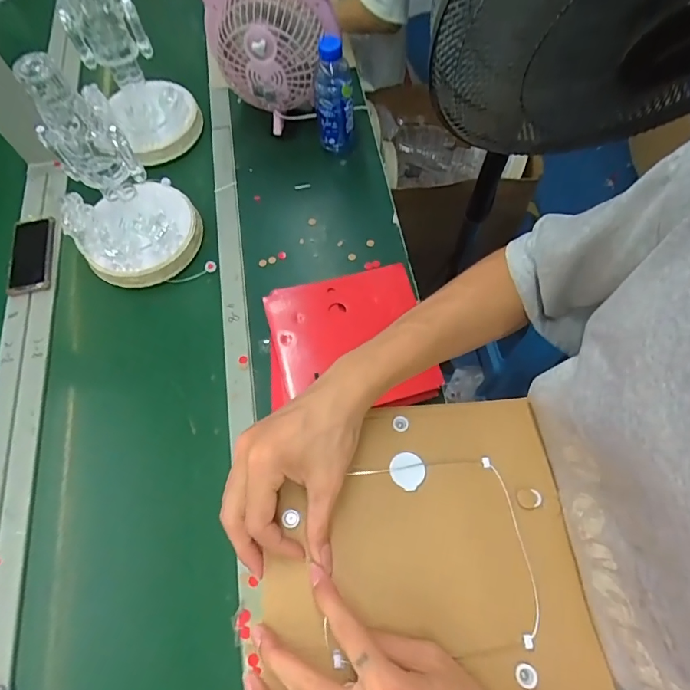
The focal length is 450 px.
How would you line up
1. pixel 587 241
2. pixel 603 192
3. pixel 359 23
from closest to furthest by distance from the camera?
pixel 587 241 → pixel 359 23 → pixel 603 192

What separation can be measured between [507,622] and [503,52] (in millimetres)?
547

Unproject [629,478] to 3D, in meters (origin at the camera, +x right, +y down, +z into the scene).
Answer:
(0.147, 0.069, 0.236)

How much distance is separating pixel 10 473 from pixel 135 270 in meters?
0.373

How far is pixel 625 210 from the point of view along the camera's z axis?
0.913 ft

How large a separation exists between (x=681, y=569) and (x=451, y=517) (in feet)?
0.486

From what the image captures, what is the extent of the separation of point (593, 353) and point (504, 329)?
0.111m

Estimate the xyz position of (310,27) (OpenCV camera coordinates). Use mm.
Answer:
(-64, -590, 847)

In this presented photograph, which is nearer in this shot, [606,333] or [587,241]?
[606,333]

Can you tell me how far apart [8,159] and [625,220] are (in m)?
1.503

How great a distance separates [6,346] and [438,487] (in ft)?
2.680

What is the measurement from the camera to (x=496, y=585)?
1.013 ft

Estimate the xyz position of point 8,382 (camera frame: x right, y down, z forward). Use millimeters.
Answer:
(-563, 63, 760)

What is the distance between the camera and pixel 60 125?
633 millimetres

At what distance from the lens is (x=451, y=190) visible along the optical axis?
3.682 ft

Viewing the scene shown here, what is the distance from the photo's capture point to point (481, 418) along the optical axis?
0.375m

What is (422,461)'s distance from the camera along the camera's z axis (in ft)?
1.153

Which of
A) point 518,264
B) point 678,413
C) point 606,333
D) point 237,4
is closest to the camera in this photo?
point 678,413

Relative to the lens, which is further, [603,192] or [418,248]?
[603,192]

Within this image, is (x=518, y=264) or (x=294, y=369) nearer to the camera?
(x=518, y=264)

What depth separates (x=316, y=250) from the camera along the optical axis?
2.809ft

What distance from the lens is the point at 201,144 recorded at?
3.292 ft

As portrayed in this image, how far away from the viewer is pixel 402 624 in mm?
298
